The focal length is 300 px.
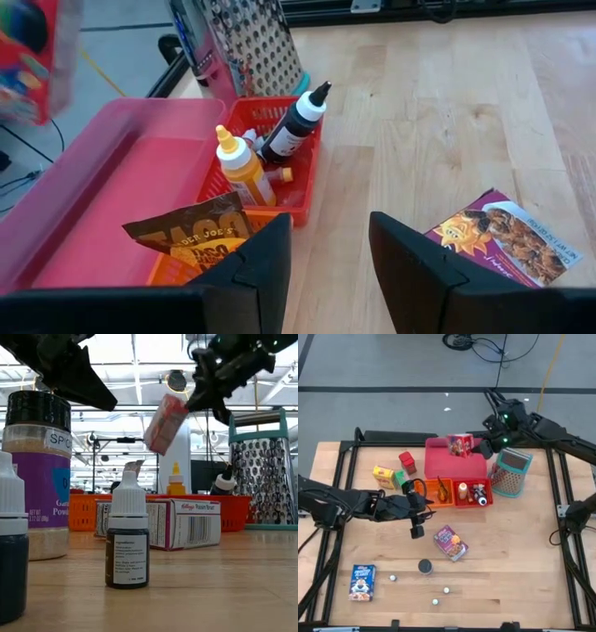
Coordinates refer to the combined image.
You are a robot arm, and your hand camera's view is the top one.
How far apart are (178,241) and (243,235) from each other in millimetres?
44

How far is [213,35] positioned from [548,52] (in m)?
0.428

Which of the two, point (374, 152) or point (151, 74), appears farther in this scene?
point (151, 74)

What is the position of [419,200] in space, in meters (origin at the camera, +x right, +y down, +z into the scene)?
(0.120, 0.030, 0.303)

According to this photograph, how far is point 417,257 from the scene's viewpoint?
0.234ft

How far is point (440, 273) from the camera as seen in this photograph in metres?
0.063

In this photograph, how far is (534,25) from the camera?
1.432 ft

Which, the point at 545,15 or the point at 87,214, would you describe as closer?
the point at 87,214

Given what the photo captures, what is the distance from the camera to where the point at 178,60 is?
536 mm

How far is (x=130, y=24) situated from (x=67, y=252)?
315.1 centimetres

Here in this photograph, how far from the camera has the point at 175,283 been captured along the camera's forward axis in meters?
0.266

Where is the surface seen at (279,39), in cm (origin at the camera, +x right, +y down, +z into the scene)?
(-2.7, -16.7, 38.2)

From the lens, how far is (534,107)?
1.132 feet

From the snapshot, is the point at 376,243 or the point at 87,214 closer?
the point at 376,243

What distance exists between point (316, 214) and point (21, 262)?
0.317m

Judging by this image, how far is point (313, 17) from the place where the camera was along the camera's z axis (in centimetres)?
54.0

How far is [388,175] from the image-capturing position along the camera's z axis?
32.8 centimetres
